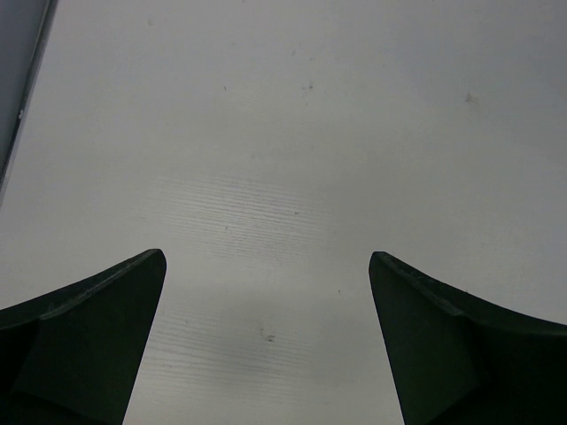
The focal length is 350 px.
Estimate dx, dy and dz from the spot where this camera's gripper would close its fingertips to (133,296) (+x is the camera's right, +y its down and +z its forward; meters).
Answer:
(-0.045, 0.010, -0.032)

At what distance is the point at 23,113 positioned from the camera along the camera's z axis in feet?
1.16

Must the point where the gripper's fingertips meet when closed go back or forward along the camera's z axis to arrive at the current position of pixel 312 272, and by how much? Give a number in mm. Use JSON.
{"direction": "forward", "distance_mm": 208}

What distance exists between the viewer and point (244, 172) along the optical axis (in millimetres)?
364

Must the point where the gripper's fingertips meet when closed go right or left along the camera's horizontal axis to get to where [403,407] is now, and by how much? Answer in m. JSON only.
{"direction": "right", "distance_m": 0.045}

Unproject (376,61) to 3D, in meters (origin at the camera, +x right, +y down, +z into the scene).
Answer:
(0.110, -0.179, 0.393)

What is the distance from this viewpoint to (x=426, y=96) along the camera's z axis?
394 millimetres

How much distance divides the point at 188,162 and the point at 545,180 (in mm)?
406

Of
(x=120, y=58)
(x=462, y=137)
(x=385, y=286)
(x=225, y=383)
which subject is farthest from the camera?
(x=462, y=137)

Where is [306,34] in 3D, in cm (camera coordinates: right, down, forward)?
(3.0, -20.7, 38.8)

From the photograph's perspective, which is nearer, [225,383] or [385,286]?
[385,286]

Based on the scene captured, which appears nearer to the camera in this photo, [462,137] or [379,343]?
[379,343]

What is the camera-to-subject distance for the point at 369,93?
0.39m

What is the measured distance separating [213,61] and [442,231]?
311 mm

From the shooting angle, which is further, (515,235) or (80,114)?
(515,235)

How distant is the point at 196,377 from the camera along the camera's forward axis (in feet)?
1.09

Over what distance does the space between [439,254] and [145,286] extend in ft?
1.09

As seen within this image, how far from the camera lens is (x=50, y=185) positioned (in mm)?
345

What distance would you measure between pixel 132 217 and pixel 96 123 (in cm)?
10.7

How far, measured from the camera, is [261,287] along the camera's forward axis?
35.1cm

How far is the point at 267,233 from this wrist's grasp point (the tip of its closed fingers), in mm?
209

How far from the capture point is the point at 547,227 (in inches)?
15.35

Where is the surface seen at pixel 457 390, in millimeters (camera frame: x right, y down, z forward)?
(40, 39, 77)

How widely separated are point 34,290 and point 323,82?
0.37 m

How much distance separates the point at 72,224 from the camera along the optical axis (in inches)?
13.46

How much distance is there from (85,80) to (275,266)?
0.917 feet

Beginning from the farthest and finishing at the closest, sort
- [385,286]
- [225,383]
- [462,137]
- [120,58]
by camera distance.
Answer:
[462,137]
[120,58]
[225,383]
[385,286]
